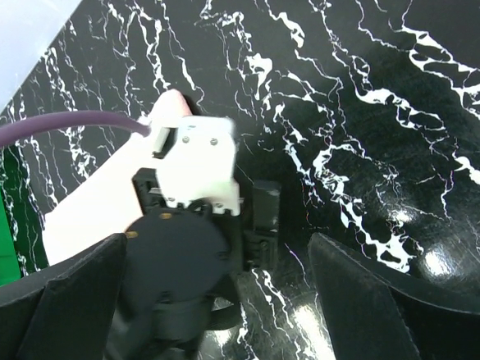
distance gripper fingertips→the towel at 103,207? Use centimeters. Format: JSON
=> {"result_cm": 39.1}
